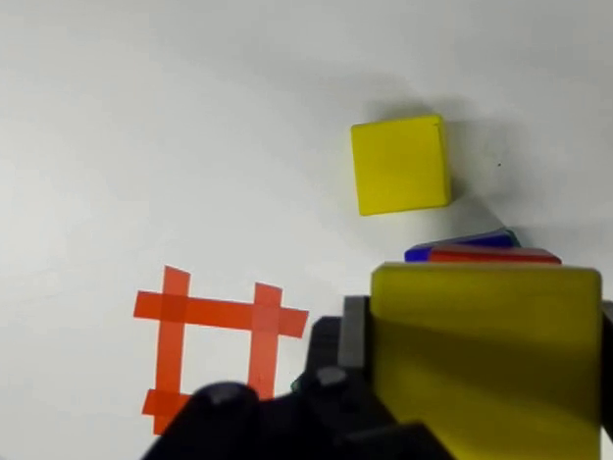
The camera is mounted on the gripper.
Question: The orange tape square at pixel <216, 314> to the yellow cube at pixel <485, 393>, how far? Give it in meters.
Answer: around 0.308 m

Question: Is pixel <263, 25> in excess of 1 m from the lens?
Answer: no

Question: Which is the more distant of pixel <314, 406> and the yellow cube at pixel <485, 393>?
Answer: the yellow cube at pixel <485, 393>

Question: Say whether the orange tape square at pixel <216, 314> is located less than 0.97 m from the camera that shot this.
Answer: yes

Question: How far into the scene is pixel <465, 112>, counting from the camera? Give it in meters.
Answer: around 0.397 m

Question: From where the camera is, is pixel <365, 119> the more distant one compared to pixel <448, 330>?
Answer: yes

